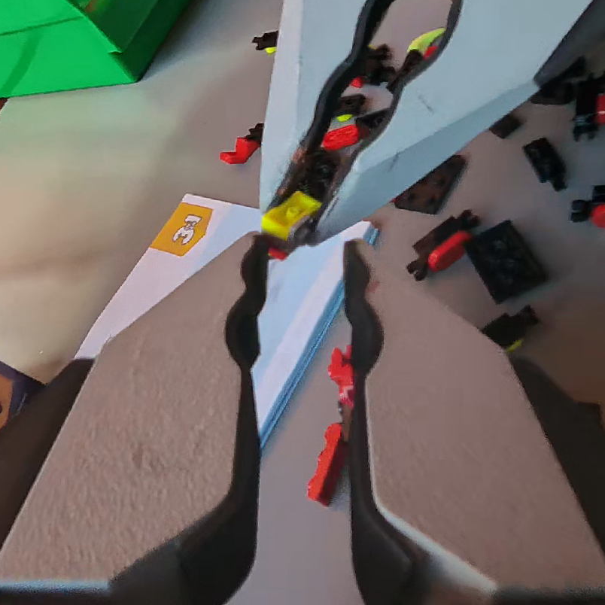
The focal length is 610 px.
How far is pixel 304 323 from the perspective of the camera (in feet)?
0.678

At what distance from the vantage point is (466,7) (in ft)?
0.427

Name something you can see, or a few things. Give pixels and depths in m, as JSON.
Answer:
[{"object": "booklet", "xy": [290, 311], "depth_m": 0.213}]

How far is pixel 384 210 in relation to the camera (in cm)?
22.0

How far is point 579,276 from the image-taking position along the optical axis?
0.172 metres

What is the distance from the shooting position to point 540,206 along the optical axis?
0.190 meters

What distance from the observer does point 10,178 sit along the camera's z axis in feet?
1.238

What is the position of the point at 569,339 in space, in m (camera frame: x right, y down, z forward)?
(0.073, 0.010, 0.164)

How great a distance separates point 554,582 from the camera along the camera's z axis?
6.4 cm

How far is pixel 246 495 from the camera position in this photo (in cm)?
7.4
